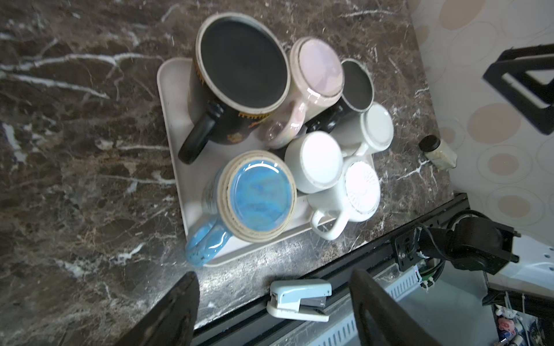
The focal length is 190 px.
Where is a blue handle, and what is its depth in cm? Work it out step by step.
Location: (208, 240)
Opposite edges: (188, 261), (224, 223)
Apparent size = √((224 - 188)² + (261 - 223)²) = 52 px
True size ≈ 4.8 cm
Depth = focal length · true size / apparent size = 190 · 4.8 / 52 = 17.5 cm
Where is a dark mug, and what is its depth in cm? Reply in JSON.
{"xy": [239, 83], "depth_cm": 19.3}
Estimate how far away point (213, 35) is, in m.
0.186
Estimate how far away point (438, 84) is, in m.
0.643
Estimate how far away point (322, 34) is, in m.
0.423
